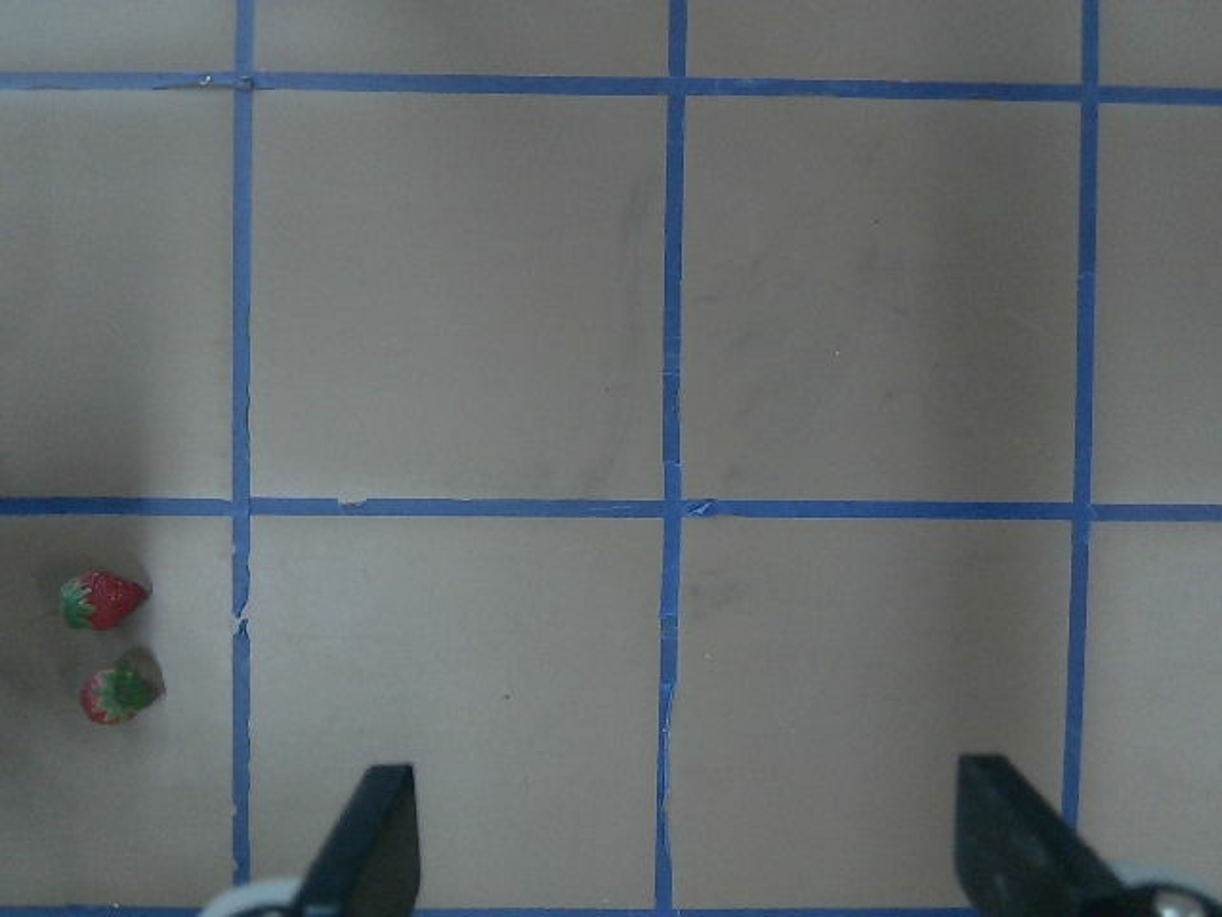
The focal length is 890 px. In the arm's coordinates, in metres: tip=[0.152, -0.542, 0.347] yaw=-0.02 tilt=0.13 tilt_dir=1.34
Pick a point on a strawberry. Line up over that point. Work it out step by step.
Strawberry: at (96, 600)
Spot straight below the gripper: (625, 579)
Offset right in the picture: about -0.286 m
Offset up in the picture: about -0.003 m
Picture right, in the arm's axes = (cos(yaw), sin(yaw)) = (cos(-0.02), sin(-0.02)) = (1.000, -0.020)
Picture up, in the arm's axes = (-sin(yaw), cos(yaw)) = (0.020, 1.000)
Move = offset right * picture right + offset up * picture up = -0.286 * (1.000, -0.020) + (-0.003) * (0.020, 1.000) = (-0.286, 0.003) m
Goal = tip + move = (0.152, -0.542) + (-0.286, 0.003) = (-0.134, -0.539) m
Length of the move = sqrt((-0.286)^2 + 0.003^2) = 0.286 m
Lined up before the move (within 0.02 m)? 0.286 >= 0.02, so no
